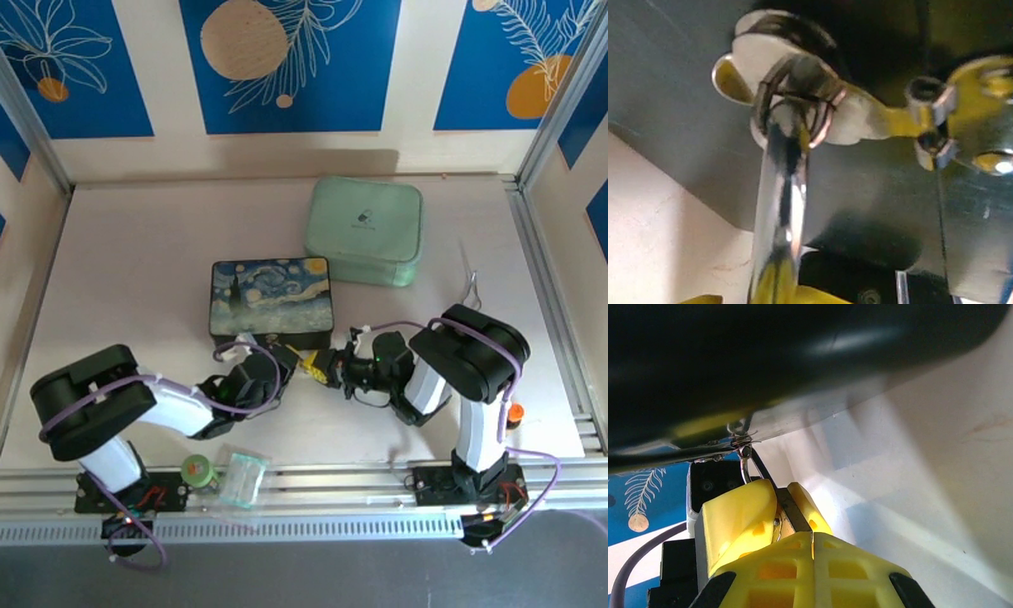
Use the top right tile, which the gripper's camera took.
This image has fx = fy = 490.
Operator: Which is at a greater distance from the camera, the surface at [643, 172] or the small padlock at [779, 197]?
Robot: The surface at [643, 172] is further.
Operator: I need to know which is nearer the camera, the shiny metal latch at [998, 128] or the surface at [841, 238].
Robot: That would be the shiny metal latch at [998, 128].
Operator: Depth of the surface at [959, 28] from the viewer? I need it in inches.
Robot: Looks like 2.0 inches.
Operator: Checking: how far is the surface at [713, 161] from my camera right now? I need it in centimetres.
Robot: Somewhere near 11.2 centimetres.
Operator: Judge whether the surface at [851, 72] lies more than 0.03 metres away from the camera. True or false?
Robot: true
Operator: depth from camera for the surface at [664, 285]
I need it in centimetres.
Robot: Looks like 13.7 centimetres.
